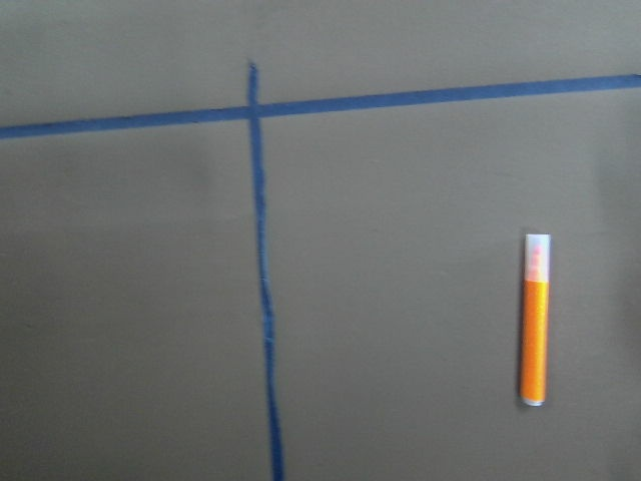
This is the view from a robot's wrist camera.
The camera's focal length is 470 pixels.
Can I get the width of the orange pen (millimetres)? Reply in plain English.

The physical width of the orange pen comes out to 18 millimetres.

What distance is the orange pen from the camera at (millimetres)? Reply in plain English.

The range from the camera to the orange pen is 360 millimetres.

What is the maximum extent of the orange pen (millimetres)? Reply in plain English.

The object referred to as the orange pen is roughly 134 millimetres long.

